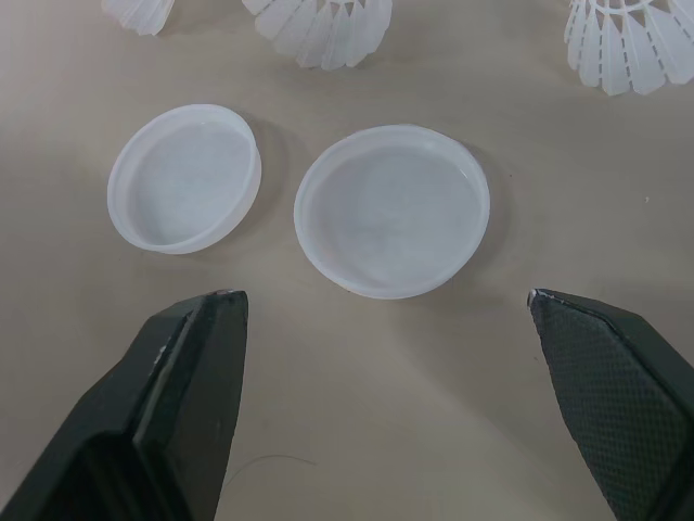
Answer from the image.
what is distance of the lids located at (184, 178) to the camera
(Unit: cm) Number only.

18.6

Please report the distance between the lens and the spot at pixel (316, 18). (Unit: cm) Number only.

19.9

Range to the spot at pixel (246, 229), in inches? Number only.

6.6

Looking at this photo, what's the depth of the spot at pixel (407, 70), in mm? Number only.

178

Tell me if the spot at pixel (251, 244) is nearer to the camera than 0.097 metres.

No

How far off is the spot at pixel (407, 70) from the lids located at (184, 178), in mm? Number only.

106

